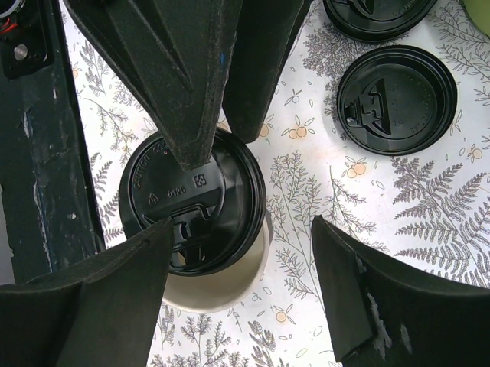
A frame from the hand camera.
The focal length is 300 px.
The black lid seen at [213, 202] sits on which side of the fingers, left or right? Left.
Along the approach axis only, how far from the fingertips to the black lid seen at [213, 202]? 1.5 cm.
